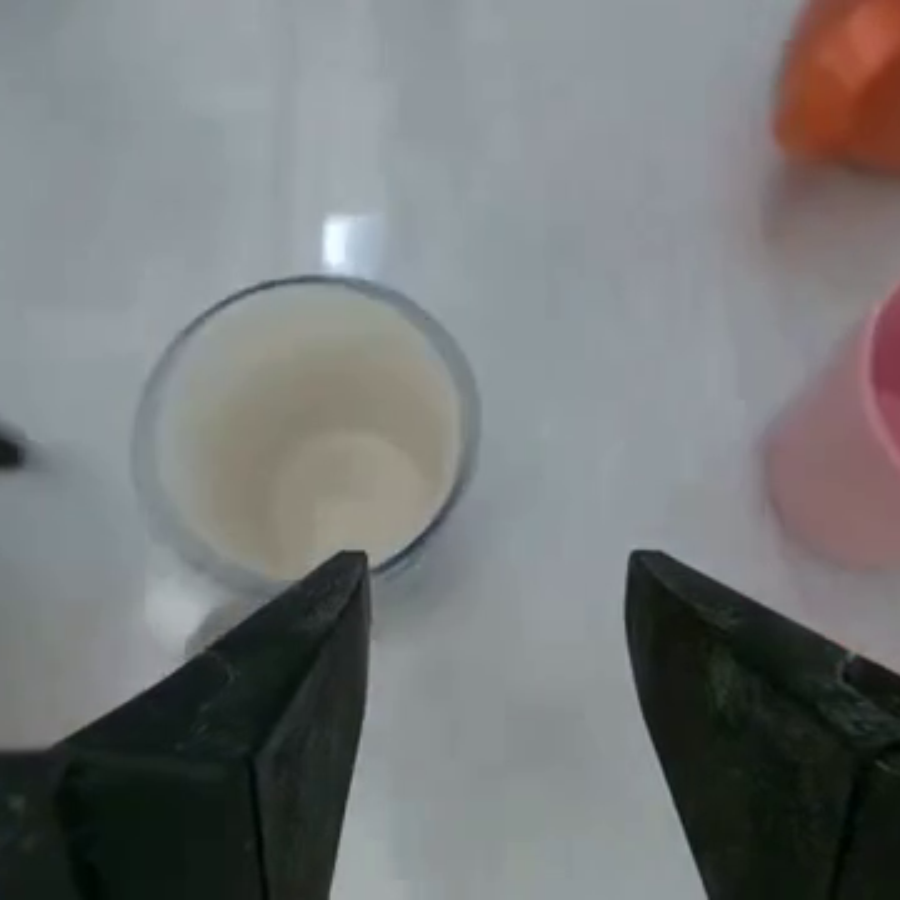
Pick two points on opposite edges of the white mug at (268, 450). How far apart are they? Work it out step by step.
True size ~ 8.8 cm
Edge pixels: (141, 499), (471, 374)
Size in the image = sqrt((471 - 141)**2 + (499 - 374)**2) = 353 px
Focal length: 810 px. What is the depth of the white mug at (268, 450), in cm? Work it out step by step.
Depth = focal length * true size / size in the image = 810 * 8.8 / 353 = 20.2 cm
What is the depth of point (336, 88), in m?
0.360
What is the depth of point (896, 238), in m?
0.335
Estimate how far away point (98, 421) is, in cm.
31.9
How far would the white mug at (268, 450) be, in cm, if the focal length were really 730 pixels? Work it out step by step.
Depth = focal length * true size / size in the image = 730 * 8.8 / 353 = 18.2 cm
